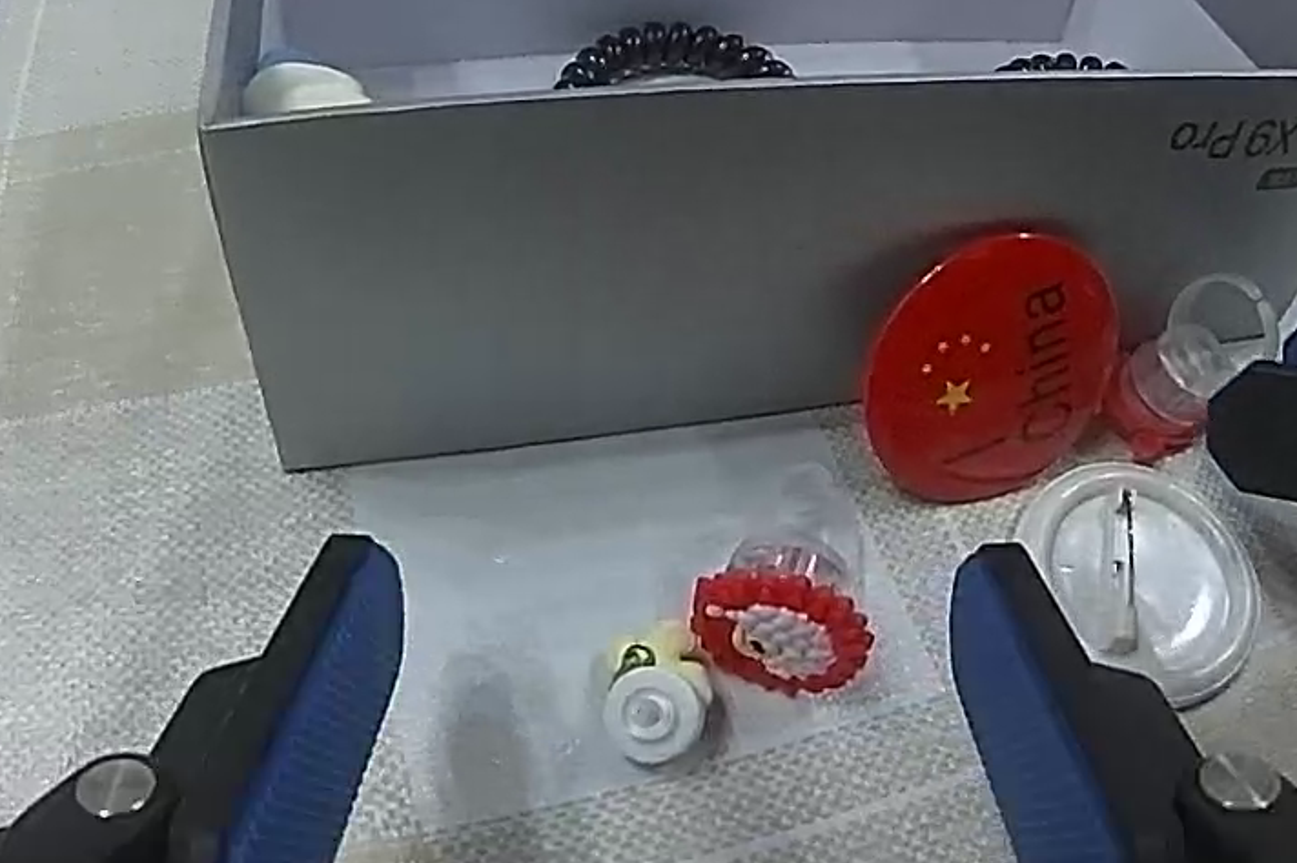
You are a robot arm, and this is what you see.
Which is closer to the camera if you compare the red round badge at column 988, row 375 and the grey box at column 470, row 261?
The grey box
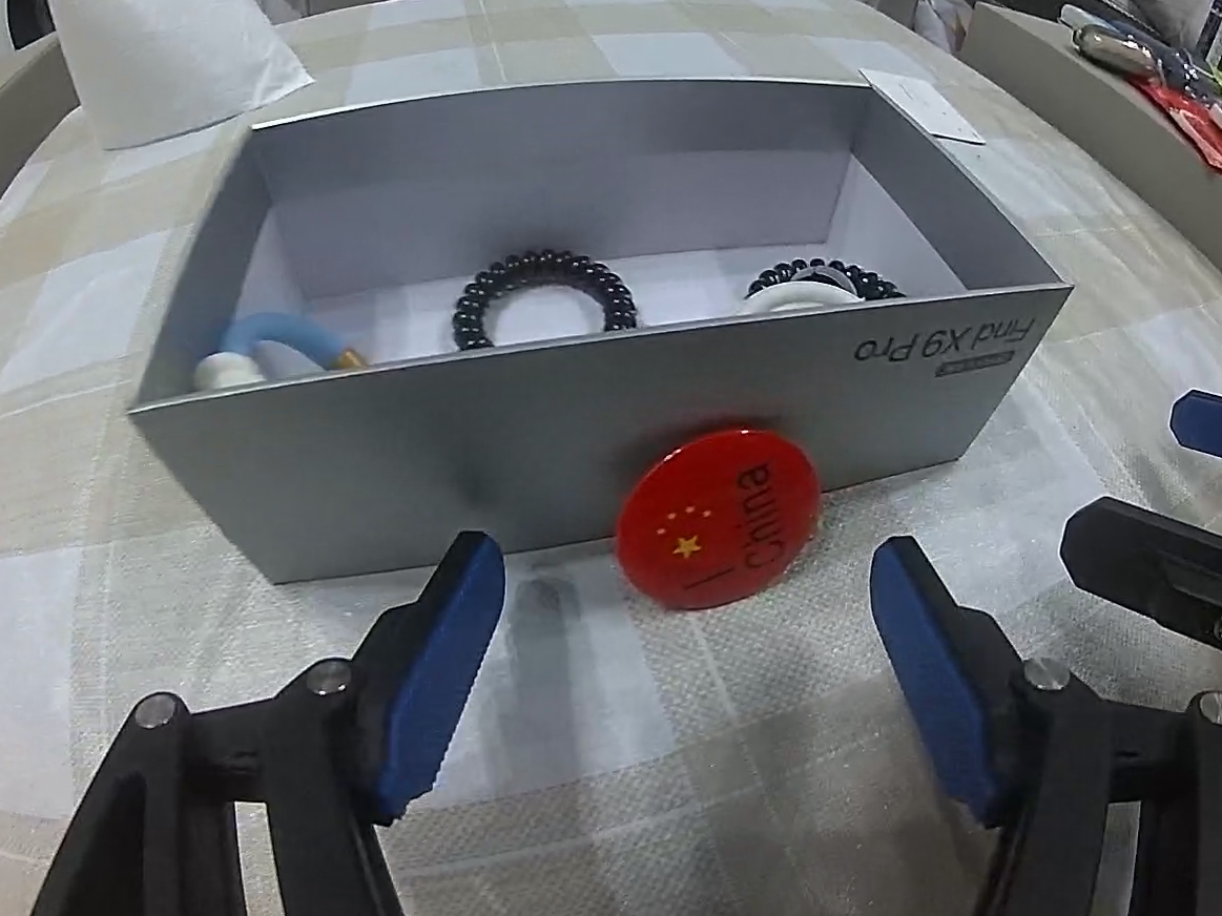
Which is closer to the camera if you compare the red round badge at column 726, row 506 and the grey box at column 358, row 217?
The red round badge
